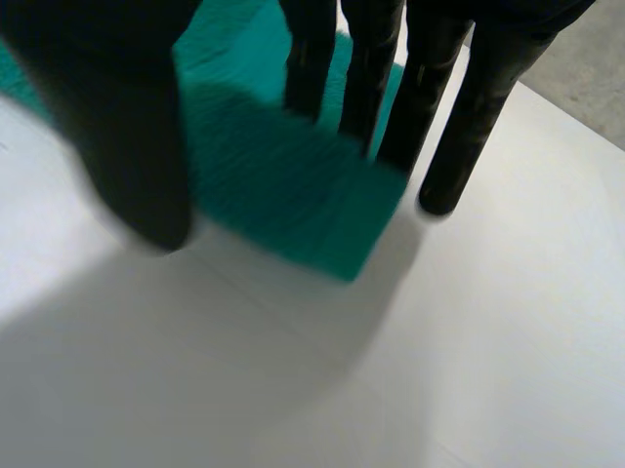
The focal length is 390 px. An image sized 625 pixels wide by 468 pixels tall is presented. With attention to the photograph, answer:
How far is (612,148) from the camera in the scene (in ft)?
1.50

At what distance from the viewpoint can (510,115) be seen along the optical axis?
401mm

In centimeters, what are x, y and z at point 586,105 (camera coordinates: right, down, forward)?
(36.2, -16.4, 49.7)

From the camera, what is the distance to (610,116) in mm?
492

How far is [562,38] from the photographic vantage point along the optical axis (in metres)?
0.47

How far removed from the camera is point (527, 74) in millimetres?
507

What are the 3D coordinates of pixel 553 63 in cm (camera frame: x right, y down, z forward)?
(31.5, -21.6, 49.1)

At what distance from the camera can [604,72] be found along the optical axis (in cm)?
47.2

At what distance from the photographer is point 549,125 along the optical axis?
42.5 cm

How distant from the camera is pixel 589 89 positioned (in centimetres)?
48.8

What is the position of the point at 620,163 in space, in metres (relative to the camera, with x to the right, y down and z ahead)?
(0.356, -0.077, 0.435)

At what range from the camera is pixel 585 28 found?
1.506 ft
